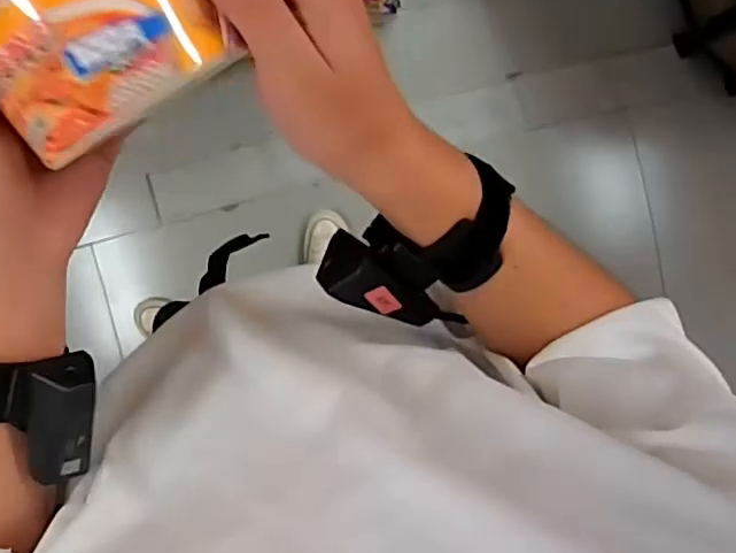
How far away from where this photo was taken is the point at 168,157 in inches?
52.89

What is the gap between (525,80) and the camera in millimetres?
1326

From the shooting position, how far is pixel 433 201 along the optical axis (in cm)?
31.2

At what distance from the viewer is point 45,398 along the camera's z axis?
0.301m

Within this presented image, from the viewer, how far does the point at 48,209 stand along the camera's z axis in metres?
0.305

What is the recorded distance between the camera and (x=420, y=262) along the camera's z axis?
0.347 metres

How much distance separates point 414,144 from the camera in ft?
0.992

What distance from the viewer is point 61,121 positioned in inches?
9.67

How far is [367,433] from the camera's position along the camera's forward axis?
29.1 cm
